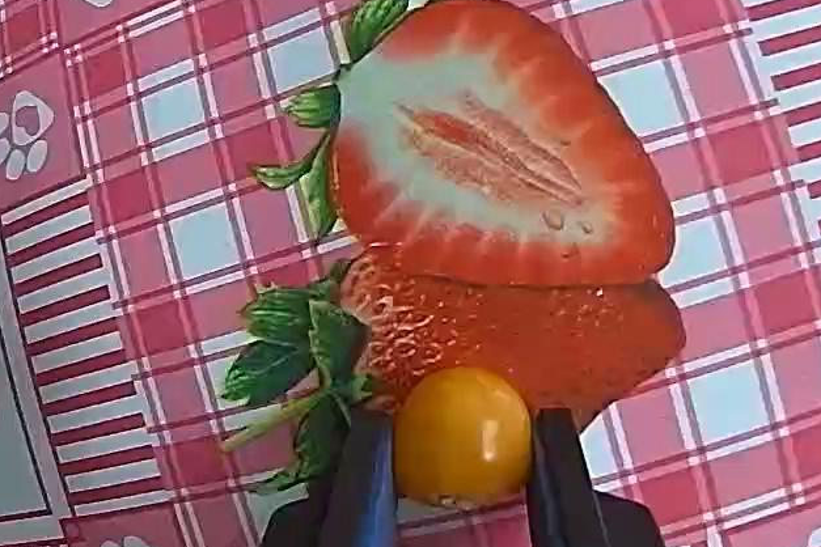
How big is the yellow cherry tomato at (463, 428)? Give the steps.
Physical span ≈ 2.1 cm
Edge pixels: (461, 510), (465, 367)
Apparent span = √((465 − 461)² + (510 − 367)²) = 143 px
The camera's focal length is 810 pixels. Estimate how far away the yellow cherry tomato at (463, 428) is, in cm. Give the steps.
Distance from the camera = focal length × physical span ÷ apparent span = 810 × 2.1 ÷ 143 = 11.9 cm
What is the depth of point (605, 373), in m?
0.129
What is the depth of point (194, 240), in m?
0.143
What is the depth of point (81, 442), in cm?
14.5
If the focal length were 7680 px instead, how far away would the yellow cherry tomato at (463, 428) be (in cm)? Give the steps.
Distance from the camera = focal length × physical span ÷ apparent span = 7680 × 2.1 ÷ 143 = 112.8 cm
